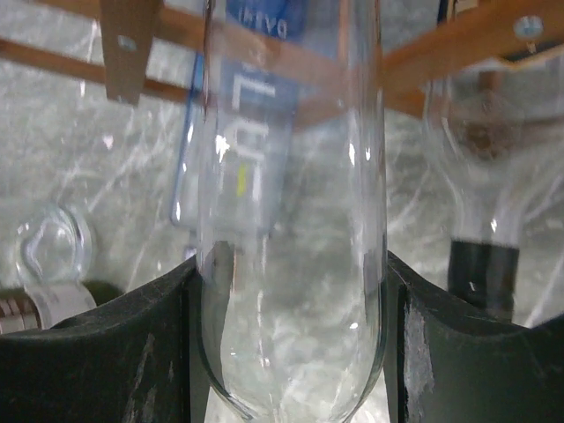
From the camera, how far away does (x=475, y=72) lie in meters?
0.149

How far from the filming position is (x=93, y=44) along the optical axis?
1.338ft

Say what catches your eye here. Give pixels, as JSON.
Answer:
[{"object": "dark band", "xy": [484, 264]}]

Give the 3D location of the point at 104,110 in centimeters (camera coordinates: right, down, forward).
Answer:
(-17.3, -9.9, 39.1)

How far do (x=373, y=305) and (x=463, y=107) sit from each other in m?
0.095

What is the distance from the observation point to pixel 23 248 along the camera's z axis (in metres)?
0.420

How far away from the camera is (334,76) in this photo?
0.382 ft

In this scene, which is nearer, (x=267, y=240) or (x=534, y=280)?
(x=267, y=240)

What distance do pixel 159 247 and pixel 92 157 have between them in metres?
0.124

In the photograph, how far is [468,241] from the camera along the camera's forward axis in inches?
6.29

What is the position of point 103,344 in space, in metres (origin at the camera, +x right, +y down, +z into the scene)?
(-0.028, 0.021, 0.063)

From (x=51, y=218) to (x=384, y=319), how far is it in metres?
0.395

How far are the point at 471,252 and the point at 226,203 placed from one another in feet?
0.355

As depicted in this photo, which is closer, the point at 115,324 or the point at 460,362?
the point at 460,362

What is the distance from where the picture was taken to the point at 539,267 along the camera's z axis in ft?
0.737

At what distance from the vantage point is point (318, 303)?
0.120 meters

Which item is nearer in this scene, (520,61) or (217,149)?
(217,149)

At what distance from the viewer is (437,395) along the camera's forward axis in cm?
6.3
